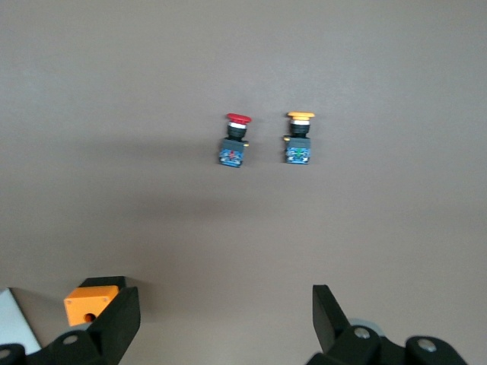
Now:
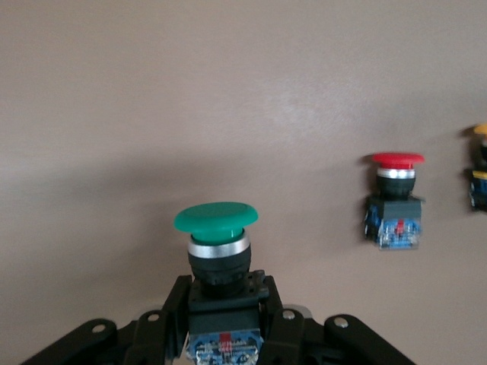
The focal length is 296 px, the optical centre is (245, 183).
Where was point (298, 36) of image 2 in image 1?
[202, 40]
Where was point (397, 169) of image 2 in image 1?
[236, 123]
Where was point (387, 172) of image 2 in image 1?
[231, 123]
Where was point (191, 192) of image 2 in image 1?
[131, 111]
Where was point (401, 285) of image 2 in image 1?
[237, 193]
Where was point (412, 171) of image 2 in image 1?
[244, 125]
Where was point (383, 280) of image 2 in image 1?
[228, 188]
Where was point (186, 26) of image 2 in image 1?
[143, 21]
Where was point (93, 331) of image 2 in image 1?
on the gripper
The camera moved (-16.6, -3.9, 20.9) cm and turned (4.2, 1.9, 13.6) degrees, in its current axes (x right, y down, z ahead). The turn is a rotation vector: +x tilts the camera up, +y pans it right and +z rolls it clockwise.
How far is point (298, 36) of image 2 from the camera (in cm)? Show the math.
Match in image 1: (202, 40)
Lens distortion: small
Without the rotation = (202, 40) rotated by (-4.2, -1.9, -13.6) degrees = (164, 80)
Shift in x = 164 - 298 = -134 px
Pixels from centre = 164 - 245 = -81 px
Depth = (focal length * move right - pixels from centre * move ahead) / shift = (296 * (-16.6) - (-81) * 20.9) / (-134) = (-4913.6 - (-1692.9)) / (-134) = -3220.7 / (-134) = 24.0 cm
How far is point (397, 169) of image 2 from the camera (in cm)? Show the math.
Match in image 1: (236, 123)
Lens distortion: small
Without the rotation = (236, 123) rotated by (-4.2, -1.9, -13.6) degrees = (215, 150)
Shift in x = 215 - 397 = -182 px
Pixels from centre = 215 - 245 = -30 px
Depth = (focal length * move right - pixels from centre * move ahead) / shift = (296 * (-16.6) - (-30) * 20.9) / (-182) = (-4913.6 - (-627)) / (-182) = -4286.6 / (-182) = 23.6 cm
